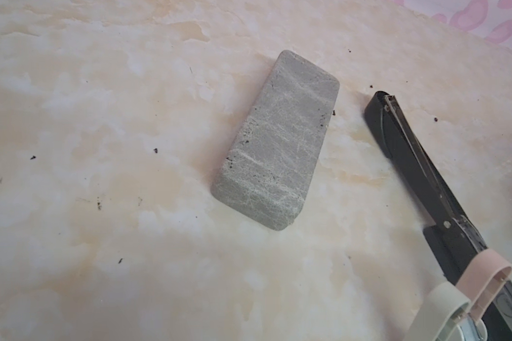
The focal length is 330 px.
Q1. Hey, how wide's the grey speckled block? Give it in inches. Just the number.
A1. 2.5

